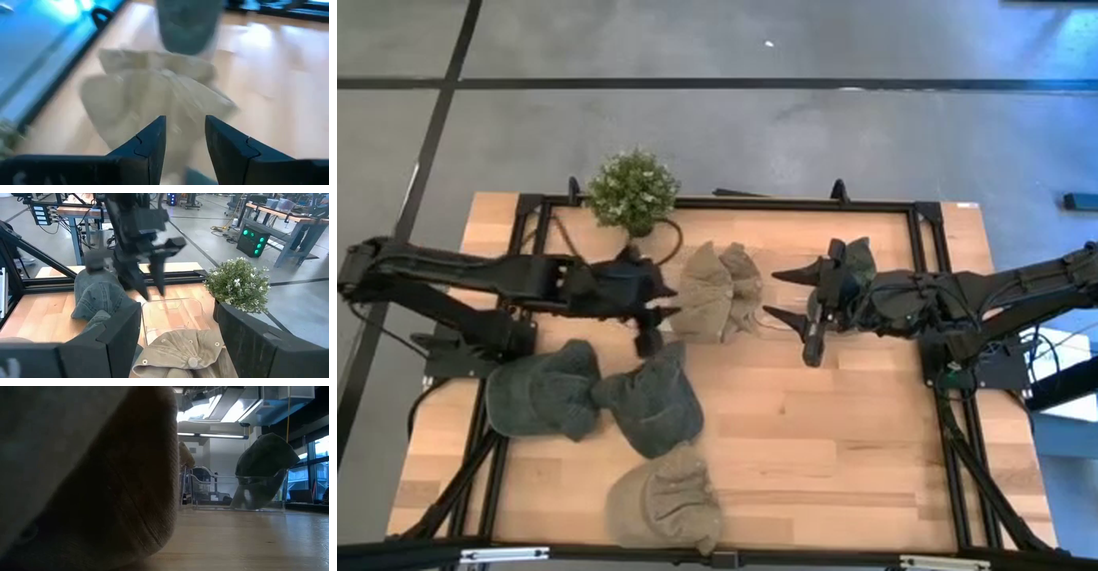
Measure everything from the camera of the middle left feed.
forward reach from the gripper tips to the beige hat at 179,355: 12 centimetres
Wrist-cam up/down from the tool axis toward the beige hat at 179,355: Down
